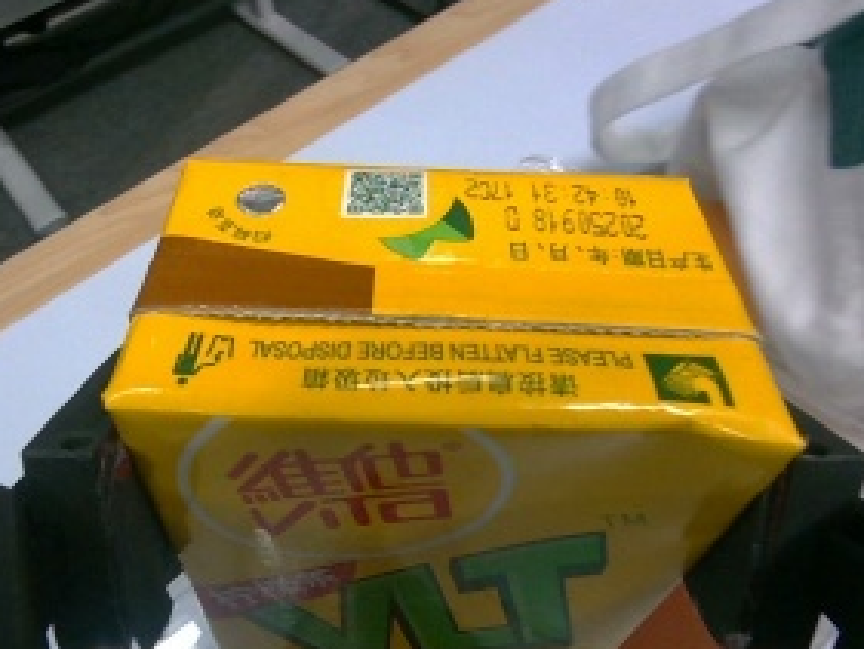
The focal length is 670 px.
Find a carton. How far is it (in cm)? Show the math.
Location: (432, 367)
Opposite edges: (116, 431), (795, 458)
Size in pixels = √((795 − 116)² + (458 − 431)²) = 680 px
True size ≈ 6.9 cm
Depth = focal length × true size ÷ size in pixels = 670 × 6.9 ÷ 680 = 6.8 cm
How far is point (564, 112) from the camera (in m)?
0.407
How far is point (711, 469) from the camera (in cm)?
7.0
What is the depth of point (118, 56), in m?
1.758
